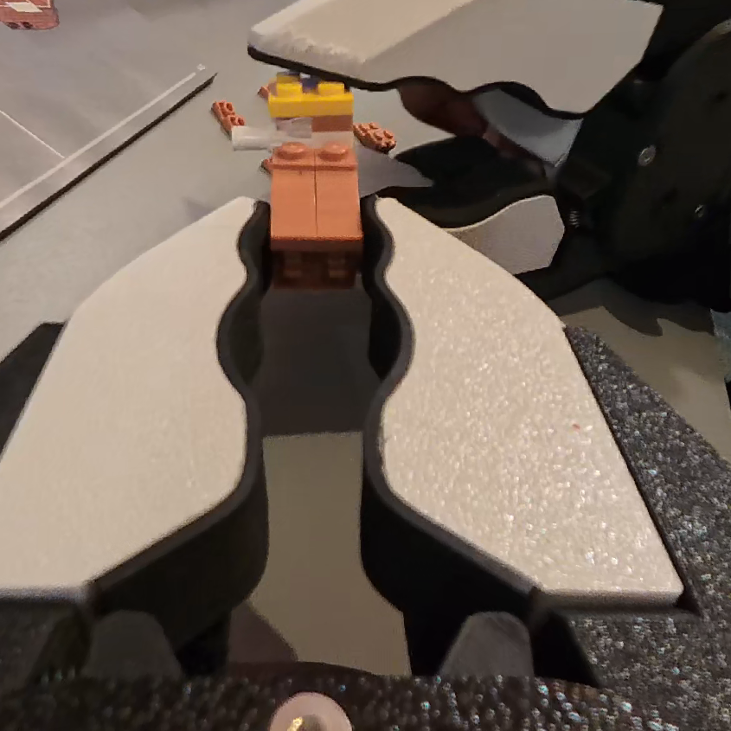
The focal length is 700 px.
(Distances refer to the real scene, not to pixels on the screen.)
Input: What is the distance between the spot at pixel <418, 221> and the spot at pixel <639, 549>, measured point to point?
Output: 2.5 inches
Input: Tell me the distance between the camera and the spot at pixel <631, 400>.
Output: 3.4 inches
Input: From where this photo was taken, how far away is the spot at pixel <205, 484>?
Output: 2.9 inches
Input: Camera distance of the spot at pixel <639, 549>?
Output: 2.8 inches
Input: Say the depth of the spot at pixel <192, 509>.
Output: 2.8 inches
